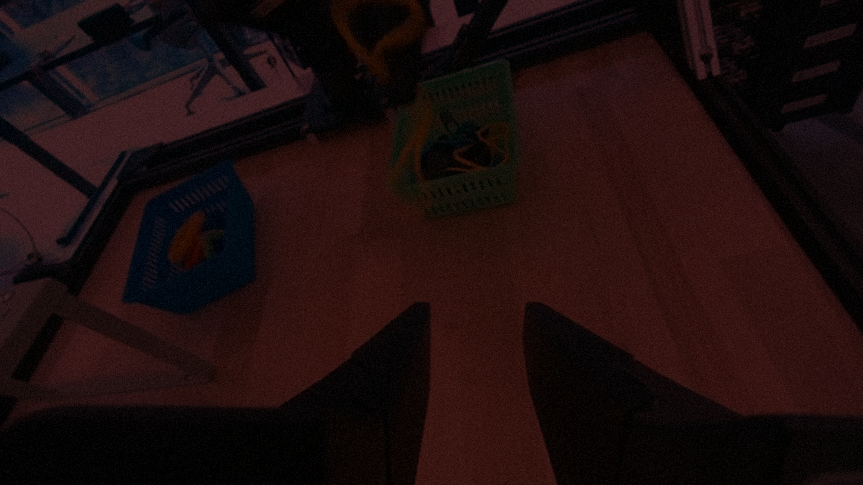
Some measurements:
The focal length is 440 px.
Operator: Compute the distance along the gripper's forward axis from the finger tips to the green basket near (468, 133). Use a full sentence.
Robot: Projected onto the approach axis, the distance from the fingertips to the green basket near (468, 133) comes to 34.3 centimetres.
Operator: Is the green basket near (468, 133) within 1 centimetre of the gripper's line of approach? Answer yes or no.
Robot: no
